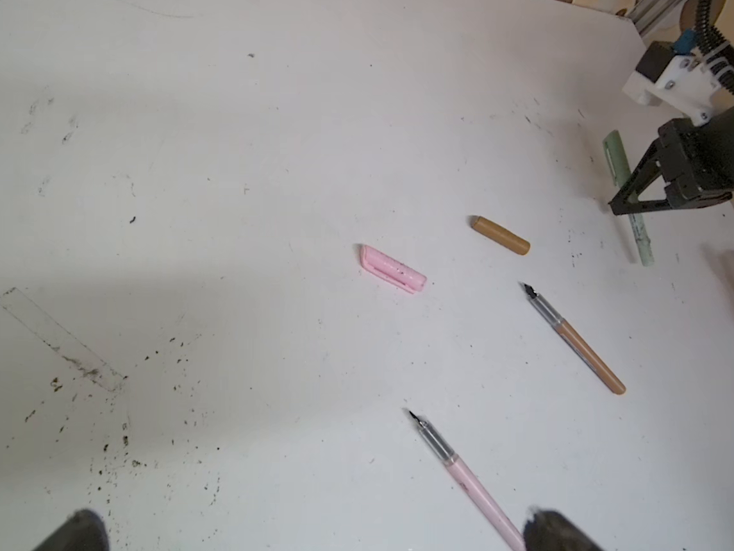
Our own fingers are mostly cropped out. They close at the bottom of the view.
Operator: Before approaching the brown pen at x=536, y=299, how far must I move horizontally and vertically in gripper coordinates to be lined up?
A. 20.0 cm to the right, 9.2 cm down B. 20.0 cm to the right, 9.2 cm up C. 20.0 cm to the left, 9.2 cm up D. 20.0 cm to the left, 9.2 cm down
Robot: A.
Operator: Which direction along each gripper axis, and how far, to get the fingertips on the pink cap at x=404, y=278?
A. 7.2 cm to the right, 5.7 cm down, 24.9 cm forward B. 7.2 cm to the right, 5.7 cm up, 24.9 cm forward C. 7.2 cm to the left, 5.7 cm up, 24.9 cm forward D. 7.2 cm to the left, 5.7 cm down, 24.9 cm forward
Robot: A.
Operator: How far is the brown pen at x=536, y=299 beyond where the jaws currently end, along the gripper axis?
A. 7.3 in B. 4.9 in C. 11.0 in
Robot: C.
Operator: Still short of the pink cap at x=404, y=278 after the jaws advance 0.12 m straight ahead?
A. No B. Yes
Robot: B.
